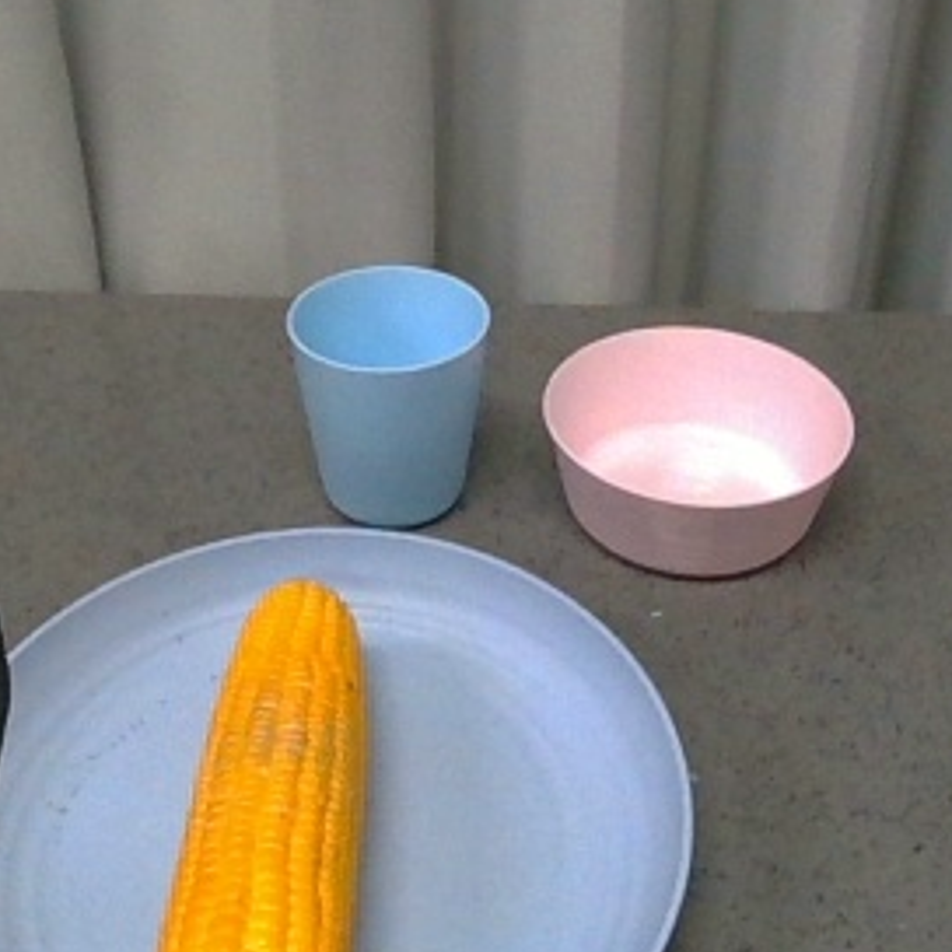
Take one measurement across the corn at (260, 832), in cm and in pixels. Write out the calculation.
Actual size ≈ 4.6 cm
Opposite edges: (186, 826), (357, 840)
Size in pixels = sqrt((357 - 186)^2 + (840 - 826)^2) = 172 px
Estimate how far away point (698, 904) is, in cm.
40.6
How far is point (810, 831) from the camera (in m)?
0.428
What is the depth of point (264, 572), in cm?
49.9
